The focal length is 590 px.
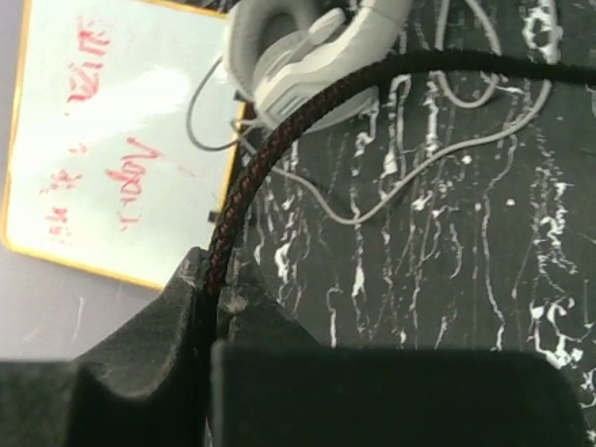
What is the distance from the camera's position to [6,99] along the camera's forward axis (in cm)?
73.5

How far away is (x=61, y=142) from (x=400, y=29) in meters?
0.441

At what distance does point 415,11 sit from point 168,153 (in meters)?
0.341

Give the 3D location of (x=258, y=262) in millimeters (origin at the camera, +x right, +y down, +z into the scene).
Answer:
(-48, 44, 684)

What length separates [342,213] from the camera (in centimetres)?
55.9

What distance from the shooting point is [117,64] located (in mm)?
665

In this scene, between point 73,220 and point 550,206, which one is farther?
point 73,220

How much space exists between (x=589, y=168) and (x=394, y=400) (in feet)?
1.240

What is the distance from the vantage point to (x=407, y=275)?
491mm

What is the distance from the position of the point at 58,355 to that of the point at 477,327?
58.1cm

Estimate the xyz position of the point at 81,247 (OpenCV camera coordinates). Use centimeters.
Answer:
(-27.8, 3.0, 73.5)

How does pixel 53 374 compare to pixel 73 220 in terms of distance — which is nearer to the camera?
pixel 53 374

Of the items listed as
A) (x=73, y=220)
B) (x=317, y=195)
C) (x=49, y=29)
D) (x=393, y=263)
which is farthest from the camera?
(x=73, y=220)

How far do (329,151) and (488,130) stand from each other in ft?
0.597

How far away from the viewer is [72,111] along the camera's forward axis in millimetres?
684

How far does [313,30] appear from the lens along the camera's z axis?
0.457 m

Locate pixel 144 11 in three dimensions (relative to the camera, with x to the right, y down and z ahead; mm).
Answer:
(-176, -242, 646)

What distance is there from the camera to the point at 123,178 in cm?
70.7

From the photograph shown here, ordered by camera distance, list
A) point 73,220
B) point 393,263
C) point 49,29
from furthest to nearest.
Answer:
point 73,220
point 49,29
point 393,263

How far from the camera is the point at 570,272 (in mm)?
378

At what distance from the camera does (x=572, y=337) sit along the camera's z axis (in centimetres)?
37.7

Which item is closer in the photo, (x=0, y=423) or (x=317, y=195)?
(x=0, y=423)

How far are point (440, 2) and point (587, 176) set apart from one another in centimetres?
18.4
